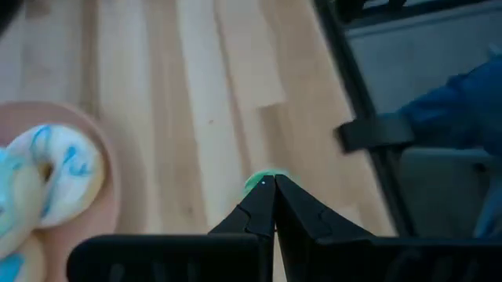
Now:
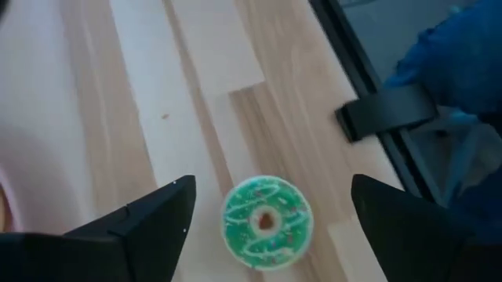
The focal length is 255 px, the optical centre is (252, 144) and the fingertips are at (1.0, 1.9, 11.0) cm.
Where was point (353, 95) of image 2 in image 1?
[350, 118]
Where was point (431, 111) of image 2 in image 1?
[412, 137]
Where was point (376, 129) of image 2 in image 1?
[368, 144]
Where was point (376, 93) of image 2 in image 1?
[370, 118]
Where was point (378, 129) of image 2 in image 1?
[369, 144]
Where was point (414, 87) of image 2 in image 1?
[402, 117]
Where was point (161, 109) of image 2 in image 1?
[208, 116]
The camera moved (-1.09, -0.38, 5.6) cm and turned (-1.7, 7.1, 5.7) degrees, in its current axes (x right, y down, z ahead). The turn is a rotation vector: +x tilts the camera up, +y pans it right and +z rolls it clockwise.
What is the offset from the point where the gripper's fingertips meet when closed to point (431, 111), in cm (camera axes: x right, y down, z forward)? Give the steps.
In image 1: (412, 137)
Lens distortion: small
With the camera's turn undone = (412, 137) rotated by (1.7, -7.1, -5.7) degrees = (370, 117)
Disparity in x = 370 − 431 = -61 px
Pixels from centre = 370 − 252 = 118 px
Depth = (focal length × move right − pixels from centre × move ahead) / disparity = (255 × (-1.09) − 118 × 5.6) / (-61) = (-277.95 − 660.8) / (-61) = -938.75 / (-61) = 15.4 cm
Right of the camera = (x − centre x) × depth / focal length = (431 − 252) × 15.4 / 255 = 10.8 cm
Down from the camera = (y − centre y) × depth / focal length = (111 − 144) × 15.4 / 255 = -2.0 cm
From the fingertips = (right, down, depth) − fingertips = (10.8, -2.0, 15.4) − (1.0, 1.9, 11.0) = (9.8, -3.9, 4.4) cm
Between the fingers? no
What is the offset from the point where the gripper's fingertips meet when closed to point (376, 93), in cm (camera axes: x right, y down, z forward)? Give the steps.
In image 1: (370, 118)
Lens distortion: small
With the camera's turn undone = (370, 118) rotated by (1.7, -7.1, -5.7) degrees = (331, 102)
Disparity in x = 331 − 376 = -45 px
Pixels from centre = 331 − 252 = 79 px
Depth = (focal length × move right − pixels from centre × move ahead) / disparity = (255 × (-1.09) − 79 × 5.6) / (-45) = (-277.95 − 442.4) / (-45) = -720.35 / (-45) = 16.0 cm
Right of the camera = (x − centre x) × depth / focal length = (376 − 252) × 16.0 / 255 = 7.8 cm
Down from the camera = (y − centre y) × depth / focal length = (93 − 144) × 16.0 / 255 = -3.2 cm
From the fingertips = (right, down, depth) − fingertips = (7.8, -3.2, 16.0) − (1.0, 1.9, 11.0) = (6.8, -5.1, 5.0) cm
Between the fingers? no
